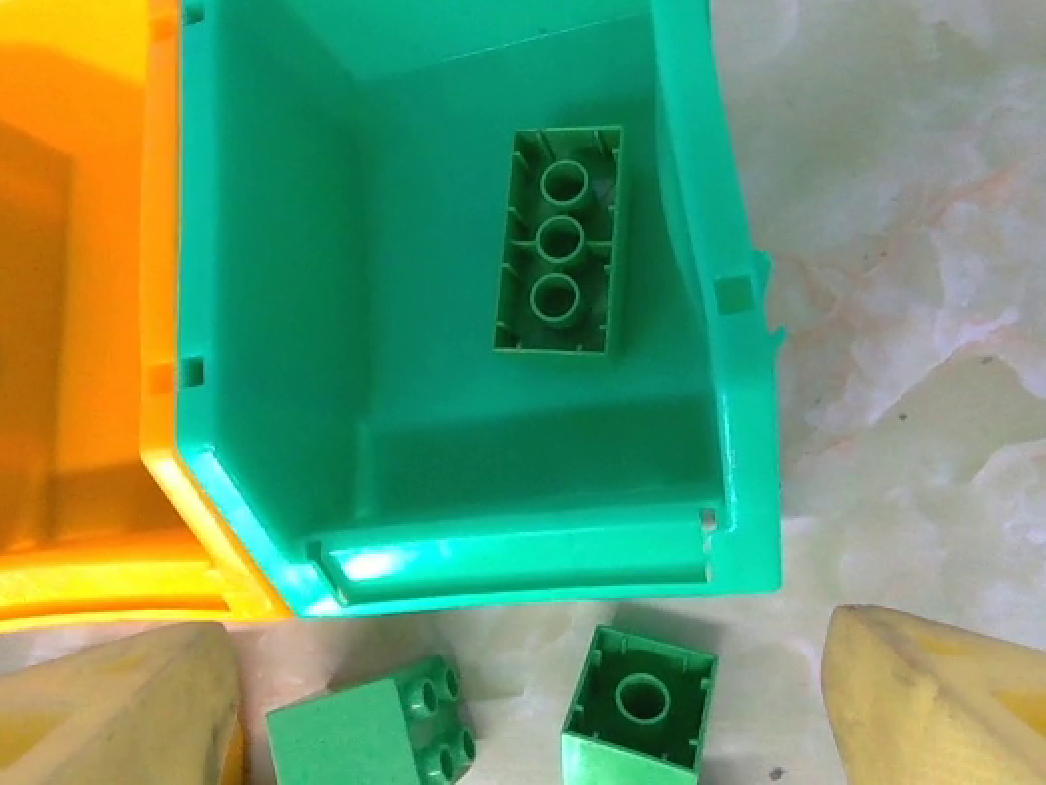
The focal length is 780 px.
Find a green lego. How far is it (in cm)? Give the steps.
Position in the image: (634, 734)
Edge pixels: (570, 708), (701, 743)
Apparent size = √((701 − 570)² + (743 − 708)²) = 136 px
Real size ≈ 3.0 cm
Depth = focal length × real size / apparent size = 780 × 3.0 / 136 = 17.2 cm
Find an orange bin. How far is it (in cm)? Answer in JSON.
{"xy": [26, 98], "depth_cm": 25.6}
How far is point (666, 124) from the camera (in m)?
0.156
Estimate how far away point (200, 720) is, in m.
0.085
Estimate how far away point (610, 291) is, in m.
0.200
